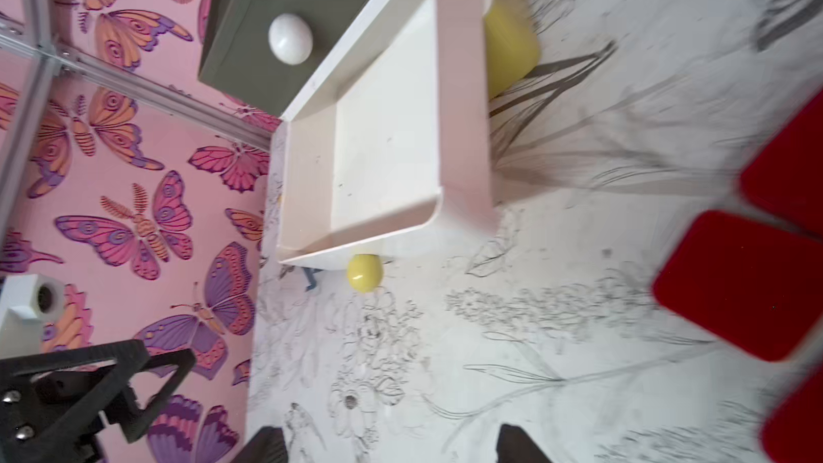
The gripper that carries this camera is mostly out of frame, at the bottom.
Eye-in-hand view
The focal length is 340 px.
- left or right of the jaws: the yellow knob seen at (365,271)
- Left
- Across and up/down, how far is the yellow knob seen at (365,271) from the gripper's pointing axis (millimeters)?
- Left 20 mm; down 37 mm
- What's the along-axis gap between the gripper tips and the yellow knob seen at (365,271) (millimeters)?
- 157 mm
